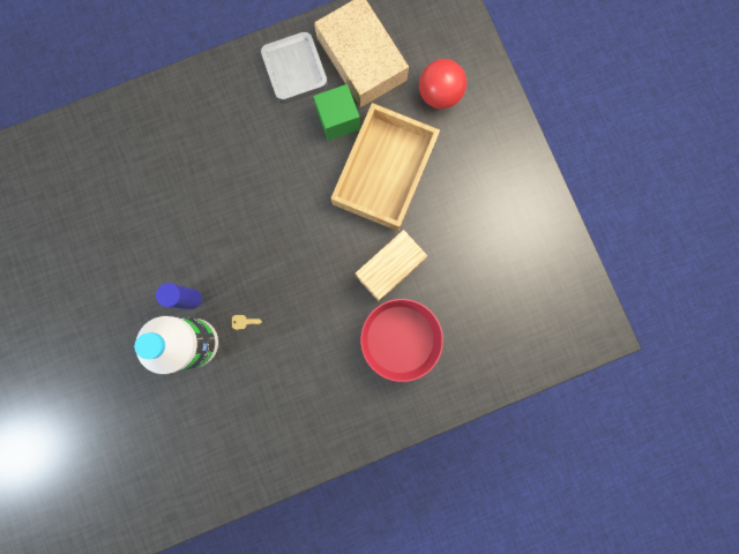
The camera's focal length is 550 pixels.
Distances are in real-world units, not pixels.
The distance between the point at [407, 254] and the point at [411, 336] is 119 mm.
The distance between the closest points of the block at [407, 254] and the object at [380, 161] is 8 mm.
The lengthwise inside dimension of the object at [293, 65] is 74 mm.
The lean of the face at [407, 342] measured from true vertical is 90 deg.
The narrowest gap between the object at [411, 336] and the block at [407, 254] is 7 mm.
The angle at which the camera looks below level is 84 deg.
